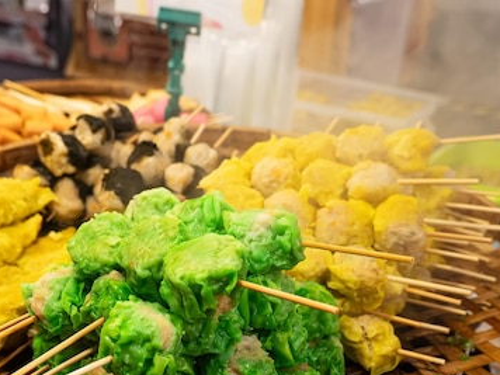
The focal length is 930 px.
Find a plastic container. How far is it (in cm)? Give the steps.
Position in the image: (358, 103)
Opposite edges: (295, 101), (441, 103)
Size in the image = sqrt((441 - 295)^2 + (103 - 101)^2) = 146 px
Physical size ≈ 20.5 cm
Distance from the camera = focal length * physical size / size in the image = 930 * 20.5 / 146 = 130.6 cm
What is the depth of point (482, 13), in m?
1.49
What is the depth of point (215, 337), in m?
0.59
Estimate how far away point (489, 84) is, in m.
1.35
